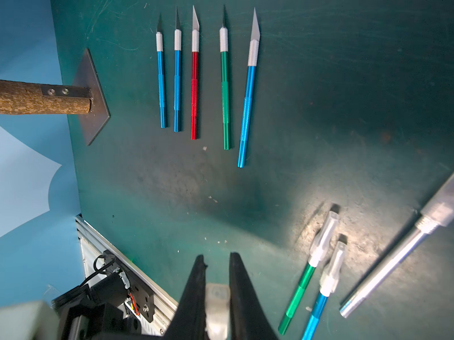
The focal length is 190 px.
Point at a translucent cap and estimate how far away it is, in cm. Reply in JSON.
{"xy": [320, 244], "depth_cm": 16.0}
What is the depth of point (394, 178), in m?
0.132
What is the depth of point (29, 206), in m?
0.512
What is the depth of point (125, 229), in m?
0.389
